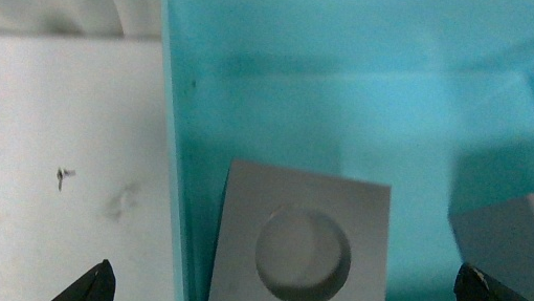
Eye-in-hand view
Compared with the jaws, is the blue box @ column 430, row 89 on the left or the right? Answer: Right
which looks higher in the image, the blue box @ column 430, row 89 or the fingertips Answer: The blue box @ column 430, row 89
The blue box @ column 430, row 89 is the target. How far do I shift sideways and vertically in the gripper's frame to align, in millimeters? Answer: Right 150 mm, down 38 mm
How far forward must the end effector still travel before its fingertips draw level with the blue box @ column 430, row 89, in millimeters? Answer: 254 mm
